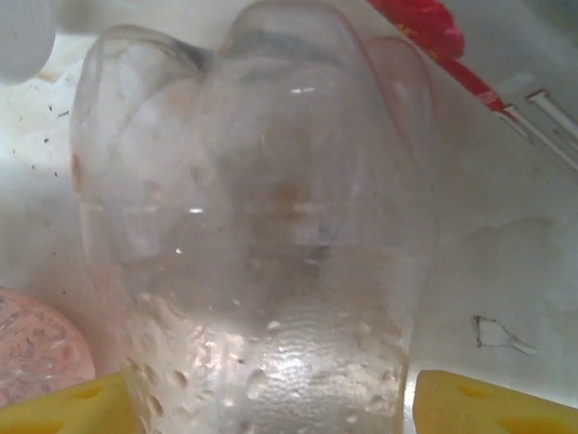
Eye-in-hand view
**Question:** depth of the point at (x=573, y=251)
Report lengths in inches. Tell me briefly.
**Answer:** Around 4.0 inches.

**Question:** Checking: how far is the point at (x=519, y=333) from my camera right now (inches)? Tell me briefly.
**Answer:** About 4.1 inches from the camera.

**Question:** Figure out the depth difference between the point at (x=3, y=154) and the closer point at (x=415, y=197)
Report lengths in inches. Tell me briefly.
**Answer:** Around 1.0 inches, I think.

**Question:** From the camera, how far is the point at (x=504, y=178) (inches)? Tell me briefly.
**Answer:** That's 4.0 inches.

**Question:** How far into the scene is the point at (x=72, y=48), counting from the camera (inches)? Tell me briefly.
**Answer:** Roughly 4.6 inches from the viewpoint.

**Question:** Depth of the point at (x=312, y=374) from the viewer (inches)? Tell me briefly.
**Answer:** 3.1 inches from the camera.

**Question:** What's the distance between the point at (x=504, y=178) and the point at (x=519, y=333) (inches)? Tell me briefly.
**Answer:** They're about 1.5 inches apart.

